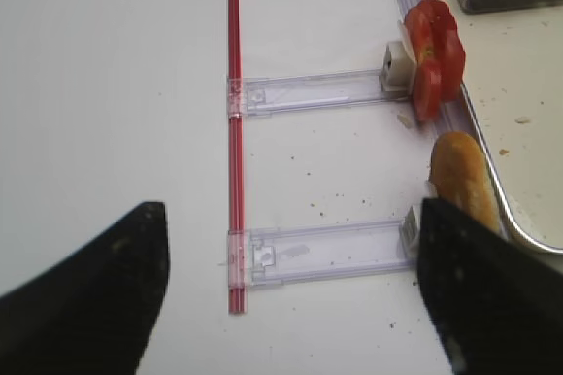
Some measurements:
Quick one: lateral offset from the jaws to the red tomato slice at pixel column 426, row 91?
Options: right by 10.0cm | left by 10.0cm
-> right by 10.0cm
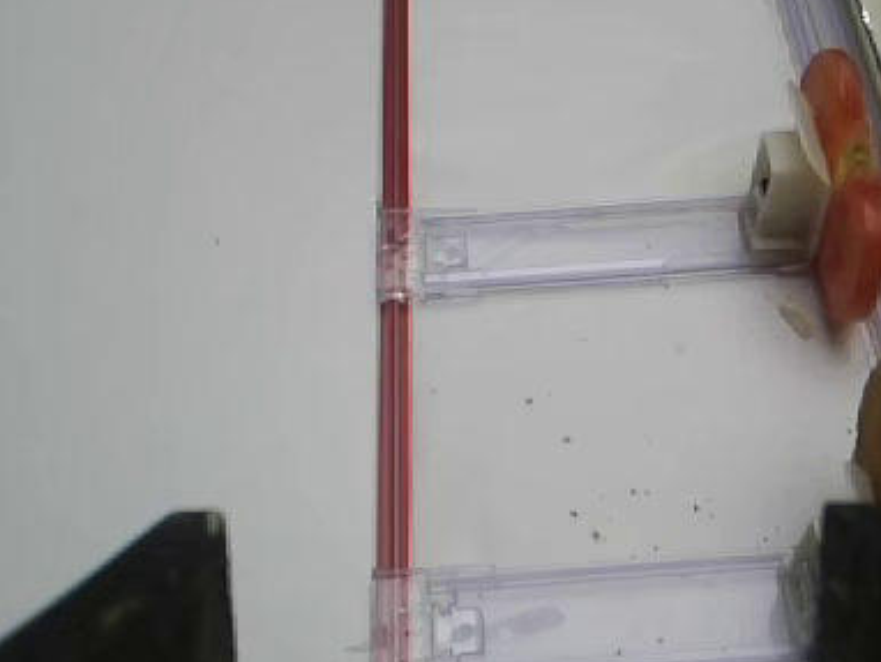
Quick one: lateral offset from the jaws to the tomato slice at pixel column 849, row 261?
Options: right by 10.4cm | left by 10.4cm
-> right by 10.4cm
